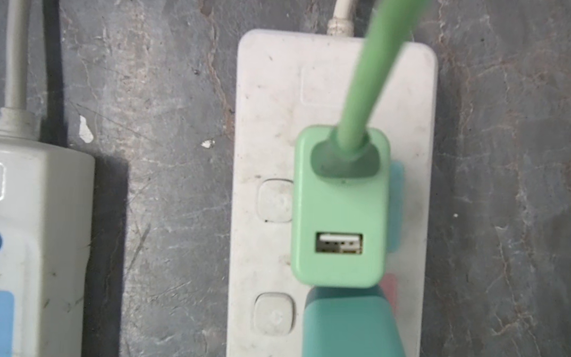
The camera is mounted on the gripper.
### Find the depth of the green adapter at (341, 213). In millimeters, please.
The depth is 91 mm.

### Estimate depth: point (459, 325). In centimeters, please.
16.0 cm or so.

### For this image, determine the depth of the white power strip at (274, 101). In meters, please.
0.142 m, roughly.

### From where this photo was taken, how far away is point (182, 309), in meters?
It's 0.178 m away.

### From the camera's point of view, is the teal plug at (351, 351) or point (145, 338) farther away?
Point (145, 338), by depth.

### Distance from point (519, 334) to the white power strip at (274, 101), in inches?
Estimated: 6.1 in.

